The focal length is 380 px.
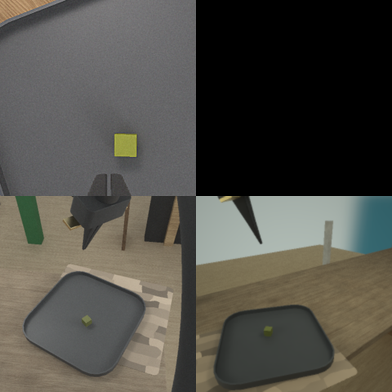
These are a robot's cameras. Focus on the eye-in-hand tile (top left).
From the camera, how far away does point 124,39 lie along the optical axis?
39.3 cm

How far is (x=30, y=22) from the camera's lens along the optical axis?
0.407 meters

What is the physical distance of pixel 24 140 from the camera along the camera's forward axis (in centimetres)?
40.0

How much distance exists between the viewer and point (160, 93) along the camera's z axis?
1.263 ft

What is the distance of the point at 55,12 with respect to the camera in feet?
1.325

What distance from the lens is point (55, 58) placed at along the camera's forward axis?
0.401 metres
